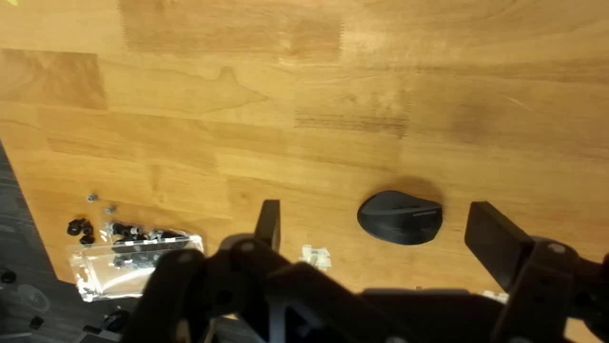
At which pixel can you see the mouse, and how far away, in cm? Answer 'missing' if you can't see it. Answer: 400,218, 42.1 centimetres
